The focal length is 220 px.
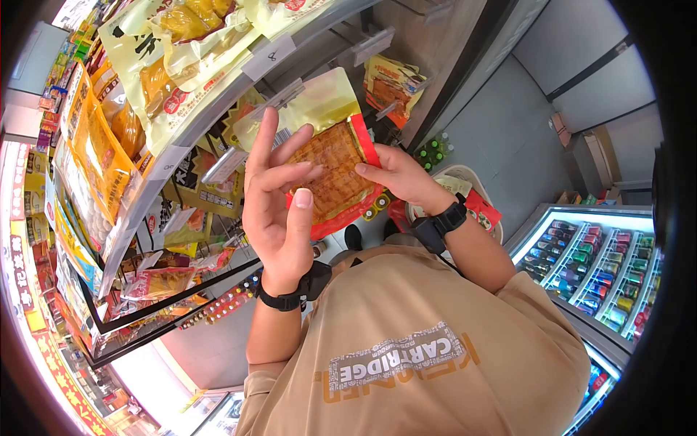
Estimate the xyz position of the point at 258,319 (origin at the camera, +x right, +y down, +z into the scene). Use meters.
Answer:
(-0.106, 0.182, 0.285)

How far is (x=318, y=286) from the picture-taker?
0.30 metres

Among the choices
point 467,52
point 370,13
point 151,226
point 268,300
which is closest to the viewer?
point 268,300

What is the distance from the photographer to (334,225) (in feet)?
1.32

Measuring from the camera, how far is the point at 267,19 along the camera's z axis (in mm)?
151

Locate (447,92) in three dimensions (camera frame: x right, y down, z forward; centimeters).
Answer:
(31.6, -28.3, 49.1)

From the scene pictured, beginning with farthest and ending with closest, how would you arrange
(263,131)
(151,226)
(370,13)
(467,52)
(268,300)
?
(370,13) > (151,226) > (467,52) > (268,300) > (263,131)

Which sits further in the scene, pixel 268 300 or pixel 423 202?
pixel 423 202

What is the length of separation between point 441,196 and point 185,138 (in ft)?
1.17

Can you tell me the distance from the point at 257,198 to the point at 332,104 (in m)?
0.18

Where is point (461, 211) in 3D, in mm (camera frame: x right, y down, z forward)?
(213, 21, 317)

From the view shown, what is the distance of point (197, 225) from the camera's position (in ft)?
1.65

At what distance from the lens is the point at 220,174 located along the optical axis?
256 mm

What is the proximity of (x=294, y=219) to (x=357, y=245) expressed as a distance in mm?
1242

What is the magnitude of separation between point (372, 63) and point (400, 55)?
110 millimetres

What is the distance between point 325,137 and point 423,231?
0.21m

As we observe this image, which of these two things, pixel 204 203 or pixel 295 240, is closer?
pixel 295 240

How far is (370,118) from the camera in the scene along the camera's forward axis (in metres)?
1.12

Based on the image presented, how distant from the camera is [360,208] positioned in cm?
40.4

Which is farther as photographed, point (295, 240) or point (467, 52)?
point (467, 52)

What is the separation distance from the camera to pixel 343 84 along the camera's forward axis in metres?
0.28

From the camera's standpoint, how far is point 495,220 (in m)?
0.66

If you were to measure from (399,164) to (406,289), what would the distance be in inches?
7.44
